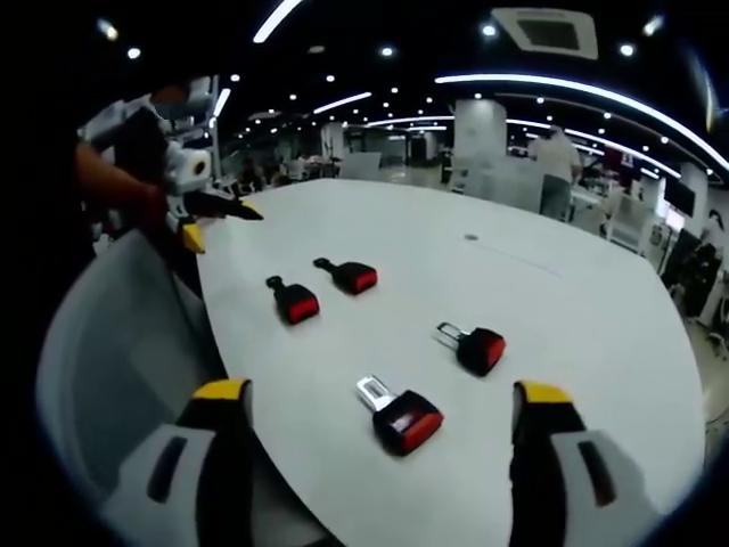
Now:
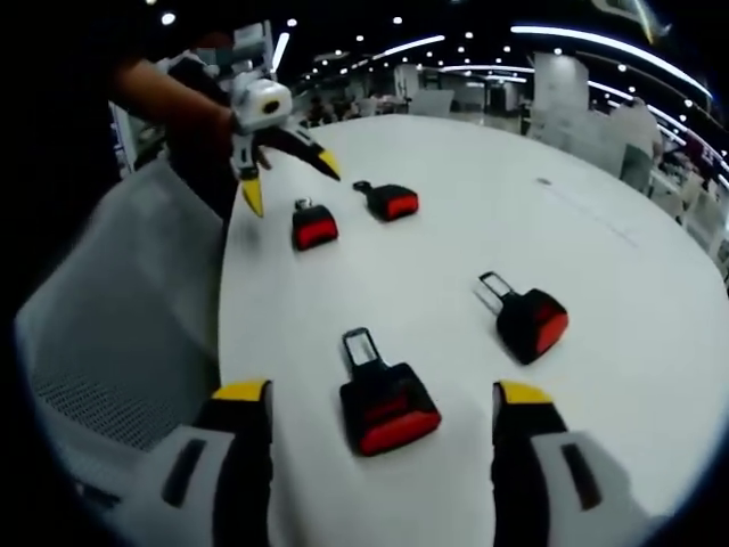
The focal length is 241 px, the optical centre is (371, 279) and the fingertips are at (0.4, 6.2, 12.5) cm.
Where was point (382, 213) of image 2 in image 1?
[349, 288]
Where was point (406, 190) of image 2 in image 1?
[365, 267]
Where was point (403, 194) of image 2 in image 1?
[364, 270]
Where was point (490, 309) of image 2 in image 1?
[449, 347]
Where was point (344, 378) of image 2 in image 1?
[366, 412]
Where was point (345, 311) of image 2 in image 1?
[347, 367]
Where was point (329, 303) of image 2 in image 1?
[329, 363]
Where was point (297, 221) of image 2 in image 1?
[283, 300]
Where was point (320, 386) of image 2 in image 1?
[350, 422]
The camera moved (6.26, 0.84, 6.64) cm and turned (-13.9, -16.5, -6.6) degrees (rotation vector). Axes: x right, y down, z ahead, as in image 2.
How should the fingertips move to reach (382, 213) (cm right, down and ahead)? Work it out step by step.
Match in image 1: (349, 288)
Lens distortion: small
With the camera's turn undone = (349, 288) rotated by (13.9, 16.5, 6.6) degrees = (422, 230)
Shift in x = 422 - 382 = 40 px
Pixels from centre = 422 - 371 = 51 px
Depth = (focal length · move right - pixels from centre · move ahead) / shift = (241 · 6.26 - 51 · 6.64) / 40 = (1508.66 - 338.64) / 40 = 1170.02 / 40 = 29.3 cm
Right of the camera ≈ 1.3 cm
Down from the camera ≈ -8.2 cm
Offset = (right, down, depth) - fingertips = (1.3, -8.2, 29.3) - (0.4, 6.2, 12.5) = (0.9, -14.4, 16.8) cm
Between the fingers? no
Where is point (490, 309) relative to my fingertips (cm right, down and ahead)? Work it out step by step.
Match in image 1: (449, 347)
Lens distortion: too large to triangulate
Depth by eye ≈ 18.1 cm
Right of the camera ≈ 9.8 cm
Down from the camera ≈ 2.5 cm
Offset = (right, down, depth) - fingertips = (9.8, 2.5, 18.1) - (0.4, 6.2, 12.5) = (9.4, -3.7, 5.6) cm
Between the fingers? no
